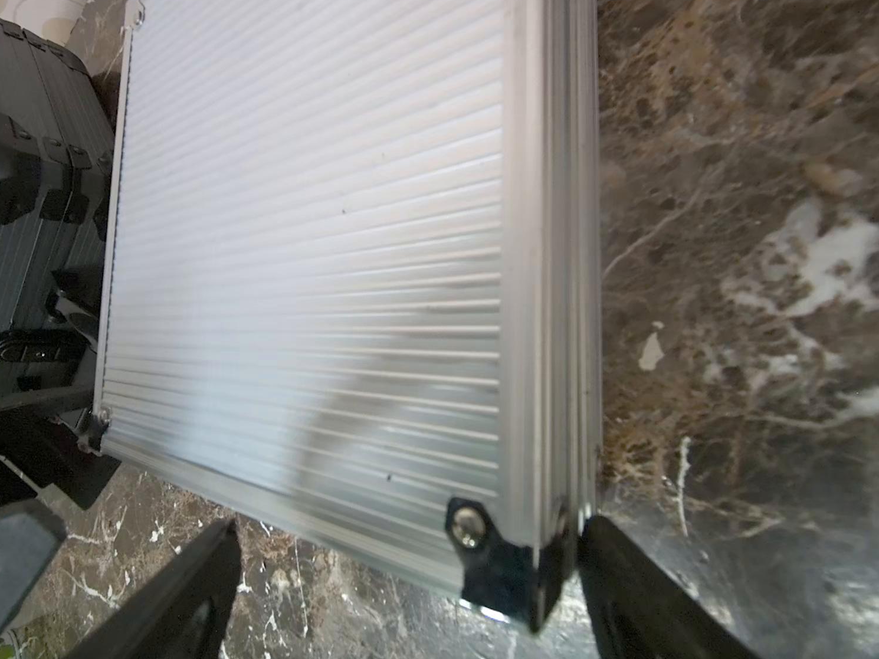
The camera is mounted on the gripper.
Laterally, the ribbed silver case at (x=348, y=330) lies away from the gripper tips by 1.6cm to the left.
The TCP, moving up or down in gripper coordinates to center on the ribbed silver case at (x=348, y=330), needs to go 3.7cm up.
